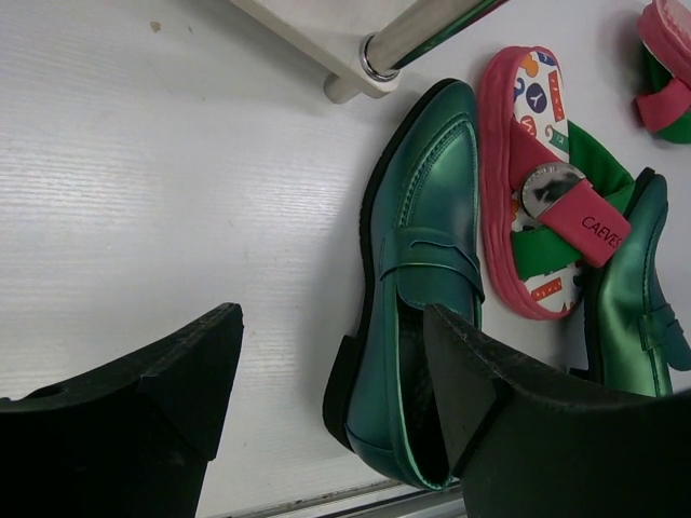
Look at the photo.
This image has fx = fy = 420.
The range from the camera to the point at (557, 255) is 14.4 inches.
The distance from the camera to the point at (438, 66) is 14.5 inches.
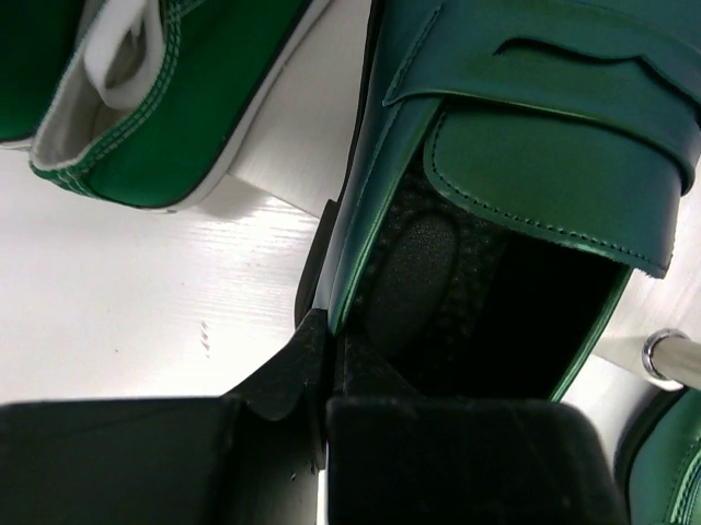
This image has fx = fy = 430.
The range from the camera to the point at (600, 78) is 4.2 inches.
The distance from the camera to the point at (34, 166) is 6.1 inches.
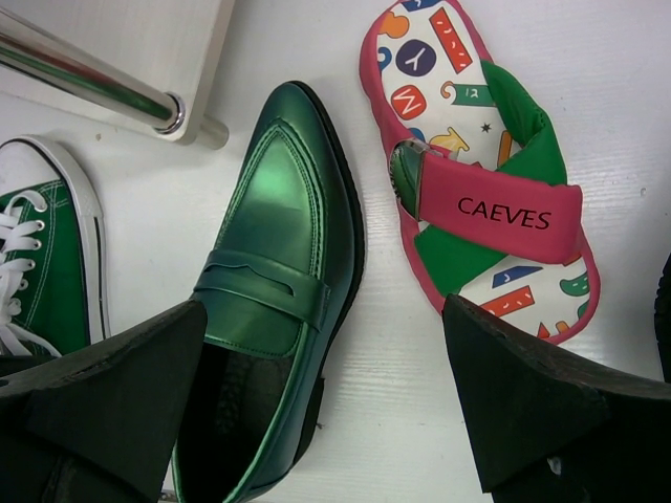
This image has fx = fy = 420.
The range from the camera to the point at (368, 124) is 12.7 inches.
The distance from the camera to the point at (374, 189) is 12.7 inches.
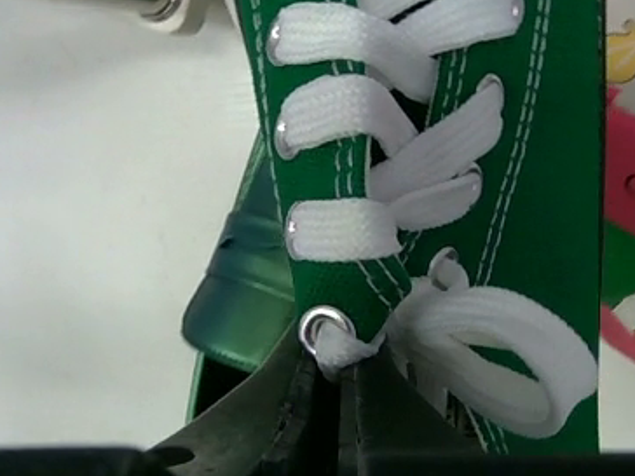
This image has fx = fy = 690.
The range from the camera to the point at (21, 131) is 17.8 inches.
The distance from the camera to the point at (505, 157) is 5.2 inches.
